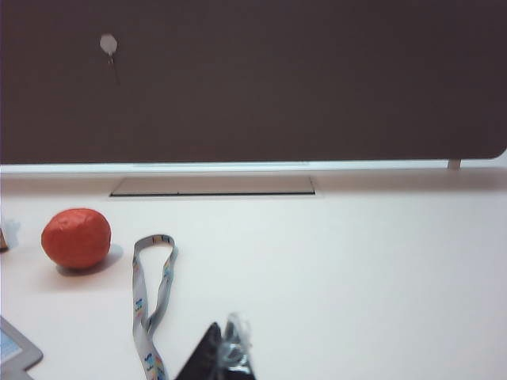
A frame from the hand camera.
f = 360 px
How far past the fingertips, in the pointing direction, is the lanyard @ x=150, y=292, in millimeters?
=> 209
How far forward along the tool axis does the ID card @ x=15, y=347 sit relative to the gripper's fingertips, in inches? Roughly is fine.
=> 5
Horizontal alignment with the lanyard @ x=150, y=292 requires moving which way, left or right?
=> left
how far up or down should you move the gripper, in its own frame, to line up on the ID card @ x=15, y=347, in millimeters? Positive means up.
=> -204
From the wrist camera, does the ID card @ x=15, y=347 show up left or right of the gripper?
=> left
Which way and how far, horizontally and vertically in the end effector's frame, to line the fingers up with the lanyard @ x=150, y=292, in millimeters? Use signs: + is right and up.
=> -111, -217
